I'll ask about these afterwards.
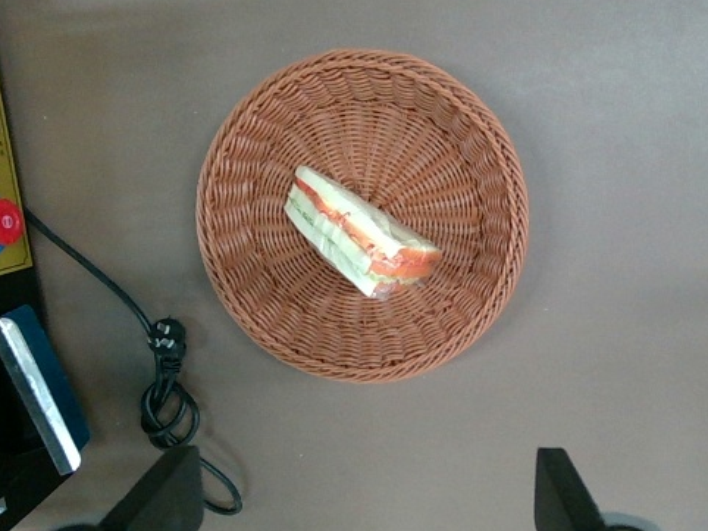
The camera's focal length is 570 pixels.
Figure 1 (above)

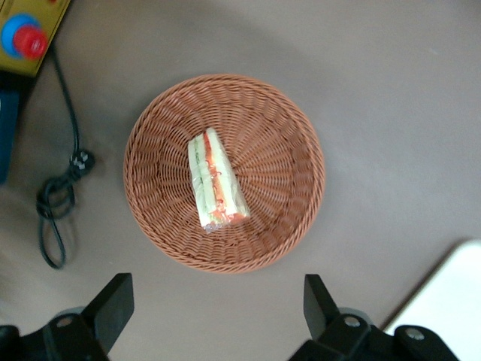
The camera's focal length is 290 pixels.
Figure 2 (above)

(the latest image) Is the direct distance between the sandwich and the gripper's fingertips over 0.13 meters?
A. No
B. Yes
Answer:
B
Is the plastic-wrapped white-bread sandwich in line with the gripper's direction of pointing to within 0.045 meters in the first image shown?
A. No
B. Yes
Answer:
B
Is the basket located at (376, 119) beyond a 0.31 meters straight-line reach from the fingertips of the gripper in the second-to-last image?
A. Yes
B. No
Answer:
A
